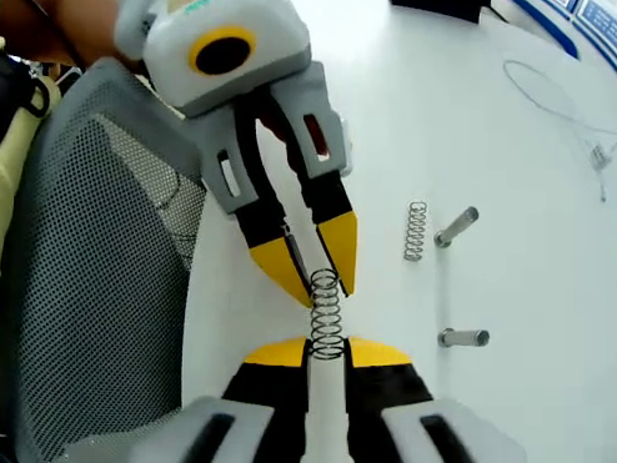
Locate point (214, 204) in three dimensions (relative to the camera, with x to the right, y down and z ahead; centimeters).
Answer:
(-9.1, -2.5, 24.2)

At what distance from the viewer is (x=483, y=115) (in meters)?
0.267

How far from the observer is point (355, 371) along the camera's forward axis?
0.079 metres

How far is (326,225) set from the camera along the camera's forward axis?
0.134 metres

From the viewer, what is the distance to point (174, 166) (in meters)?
0.240

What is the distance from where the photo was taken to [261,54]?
0.302 ft

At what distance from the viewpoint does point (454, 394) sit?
166mm

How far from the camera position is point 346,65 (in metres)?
0.308

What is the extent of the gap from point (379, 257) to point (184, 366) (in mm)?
195

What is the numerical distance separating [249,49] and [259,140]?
184mm

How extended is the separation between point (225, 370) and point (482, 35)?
723mm

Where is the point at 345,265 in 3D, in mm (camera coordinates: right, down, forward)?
(19, 18, 138)

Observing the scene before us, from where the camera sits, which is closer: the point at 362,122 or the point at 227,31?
the point at 227,31

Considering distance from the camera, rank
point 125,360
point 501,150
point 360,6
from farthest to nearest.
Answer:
point 360,6
point 501,150
point 125,360

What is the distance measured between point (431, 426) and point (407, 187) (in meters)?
0.219

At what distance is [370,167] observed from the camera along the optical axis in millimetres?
245

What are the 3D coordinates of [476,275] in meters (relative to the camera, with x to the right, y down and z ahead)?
(0.150, 0.042, 0.201)

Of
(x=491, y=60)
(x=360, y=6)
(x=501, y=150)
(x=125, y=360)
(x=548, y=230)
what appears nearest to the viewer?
(x=125, y=360)

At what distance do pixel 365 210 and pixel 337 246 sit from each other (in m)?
0.104

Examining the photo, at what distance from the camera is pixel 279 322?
0.201m

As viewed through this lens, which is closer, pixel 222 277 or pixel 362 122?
pixel 222 277

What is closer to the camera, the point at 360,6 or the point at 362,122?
the point at 362,122

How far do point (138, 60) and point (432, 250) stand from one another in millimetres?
251
